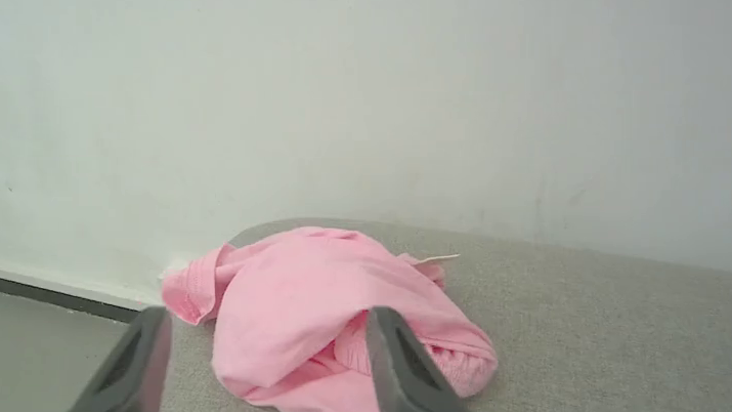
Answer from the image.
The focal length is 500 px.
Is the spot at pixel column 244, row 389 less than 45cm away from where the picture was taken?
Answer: Yes.
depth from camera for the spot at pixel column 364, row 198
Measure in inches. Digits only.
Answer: 25.8
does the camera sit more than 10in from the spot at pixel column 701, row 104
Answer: Yes.
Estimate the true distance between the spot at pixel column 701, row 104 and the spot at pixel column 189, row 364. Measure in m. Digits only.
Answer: 0.510
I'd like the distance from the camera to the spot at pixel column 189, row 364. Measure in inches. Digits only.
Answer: 13.1
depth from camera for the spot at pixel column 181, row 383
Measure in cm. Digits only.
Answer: 31.6
